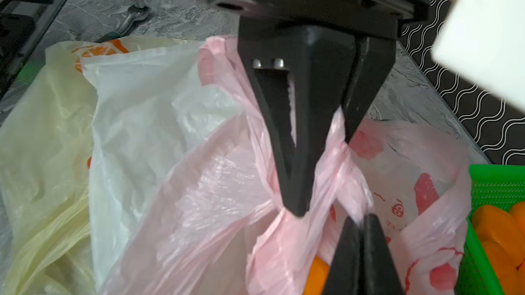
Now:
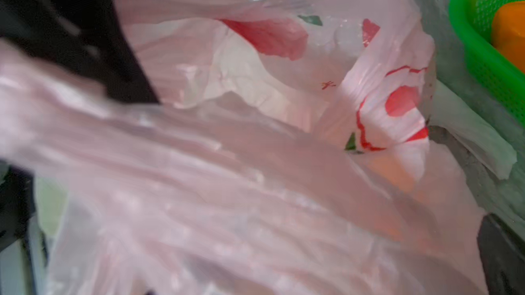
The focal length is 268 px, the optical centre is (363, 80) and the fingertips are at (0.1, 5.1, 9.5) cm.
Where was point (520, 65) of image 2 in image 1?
[491, 267]
